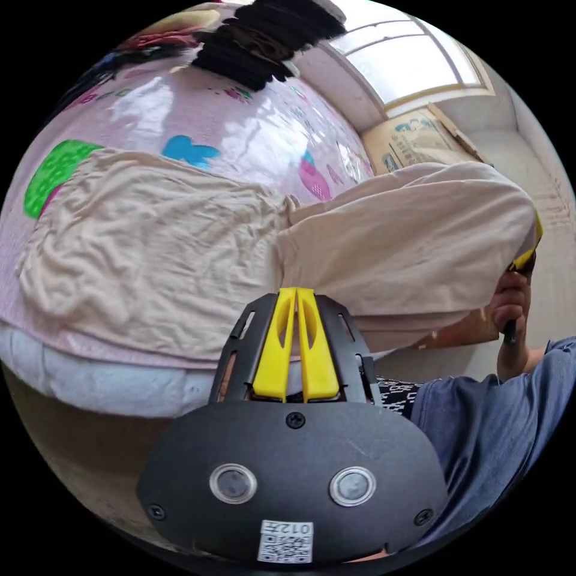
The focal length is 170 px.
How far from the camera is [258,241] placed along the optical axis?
0.21 meters

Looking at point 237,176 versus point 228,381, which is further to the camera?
point 237,176

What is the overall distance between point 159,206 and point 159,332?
0.390 feet

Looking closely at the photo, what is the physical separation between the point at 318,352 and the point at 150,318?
0.438 ft

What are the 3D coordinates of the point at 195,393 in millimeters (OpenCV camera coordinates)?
(-92, 99, 129)

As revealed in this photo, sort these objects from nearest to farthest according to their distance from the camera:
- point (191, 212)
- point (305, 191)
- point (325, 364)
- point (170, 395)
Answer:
point (325, 364) → point (170, 395) → point (191, 212) → point (305, 191)

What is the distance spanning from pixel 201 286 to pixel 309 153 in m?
0.46

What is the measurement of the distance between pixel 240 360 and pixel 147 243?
0.13m

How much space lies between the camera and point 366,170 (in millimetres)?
816

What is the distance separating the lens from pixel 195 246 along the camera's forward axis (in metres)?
0.15

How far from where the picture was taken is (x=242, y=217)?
19.1 centimetres

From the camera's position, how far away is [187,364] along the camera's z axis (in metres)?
0.13

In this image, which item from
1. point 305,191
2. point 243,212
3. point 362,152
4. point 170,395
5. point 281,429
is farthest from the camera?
point 362,152

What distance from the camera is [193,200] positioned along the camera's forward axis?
0.15 metres

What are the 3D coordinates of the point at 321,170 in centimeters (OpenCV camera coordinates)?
(8.7, -33.7, 39.7)

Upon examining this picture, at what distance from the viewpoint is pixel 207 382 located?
0.14 m

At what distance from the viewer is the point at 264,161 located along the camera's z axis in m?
0.25

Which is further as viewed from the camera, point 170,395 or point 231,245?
point 231,245

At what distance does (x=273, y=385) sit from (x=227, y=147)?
0.31 metres

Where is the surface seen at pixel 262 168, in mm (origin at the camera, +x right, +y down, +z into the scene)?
(-49, -211, 242)

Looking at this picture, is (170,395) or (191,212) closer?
(170,395)

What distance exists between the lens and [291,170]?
297 mm
